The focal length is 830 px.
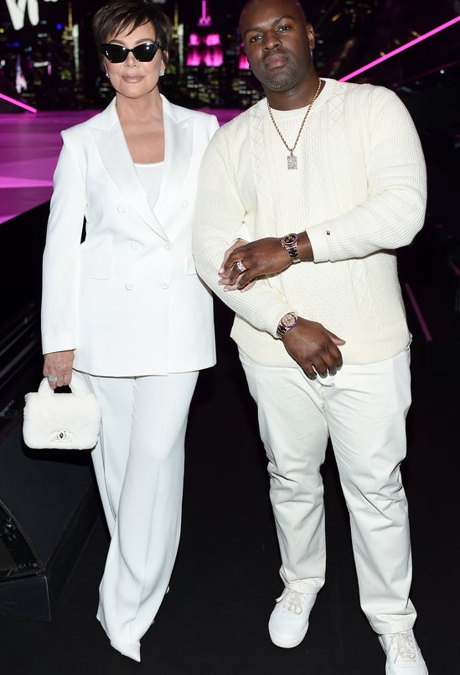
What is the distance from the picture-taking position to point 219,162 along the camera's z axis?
6.53 ft

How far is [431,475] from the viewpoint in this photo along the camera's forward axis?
330 cm

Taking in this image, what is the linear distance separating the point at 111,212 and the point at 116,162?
124 mm

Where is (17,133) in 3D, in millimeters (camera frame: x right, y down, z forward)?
(-2045, -1957, 8008)

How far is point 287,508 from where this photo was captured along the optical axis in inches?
88.2

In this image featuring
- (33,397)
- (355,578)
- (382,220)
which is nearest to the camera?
(382,220)

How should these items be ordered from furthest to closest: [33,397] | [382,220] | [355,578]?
[355,578] > [33,397] > [382,220]

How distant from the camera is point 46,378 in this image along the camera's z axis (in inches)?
86.1

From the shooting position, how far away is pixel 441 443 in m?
3.62

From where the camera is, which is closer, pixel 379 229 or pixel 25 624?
pixel 379 229

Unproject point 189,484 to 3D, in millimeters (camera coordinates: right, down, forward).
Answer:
(-160, 582, 3316)

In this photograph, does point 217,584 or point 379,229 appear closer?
point 379,229

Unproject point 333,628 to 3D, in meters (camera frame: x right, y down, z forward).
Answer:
(0.30, 0.83, 2.38)

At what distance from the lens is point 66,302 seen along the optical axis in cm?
208

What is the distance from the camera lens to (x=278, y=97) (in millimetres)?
1927

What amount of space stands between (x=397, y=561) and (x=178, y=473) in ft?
2.05

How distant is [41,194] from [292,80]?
233cm

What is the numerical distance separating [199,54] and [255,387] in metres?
11.0

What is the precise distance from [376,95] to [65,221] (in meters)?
0.80

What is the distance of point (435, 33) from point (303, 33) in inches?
395

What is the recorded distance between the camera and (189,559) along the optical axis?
109 inches

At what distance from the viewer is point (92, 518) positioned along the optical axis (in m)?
2.94
